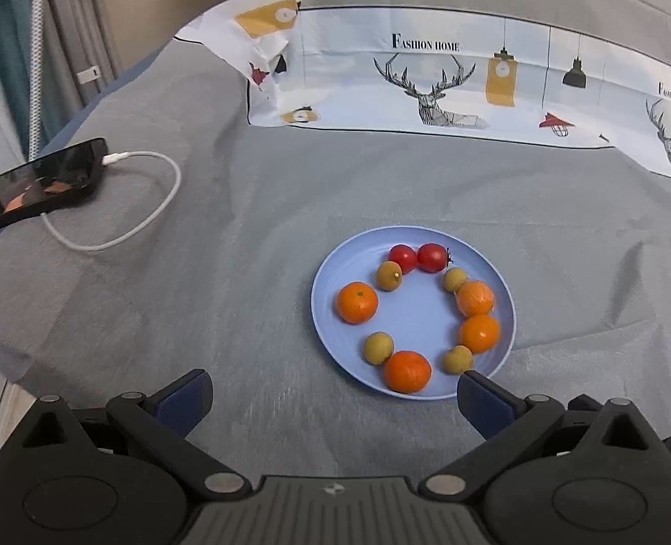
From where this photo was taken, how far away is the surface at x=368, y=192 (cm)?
47.3cm.

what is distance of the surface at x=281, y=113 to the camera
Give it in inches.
23.5in.

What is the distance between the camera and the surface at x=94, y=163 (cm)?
24.6cm.

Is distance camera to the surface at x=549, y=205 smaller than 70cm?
Yes.

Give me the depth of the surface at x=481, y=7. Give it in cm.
51.8cm.

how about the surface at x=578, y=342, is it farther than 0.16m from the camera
Yes.

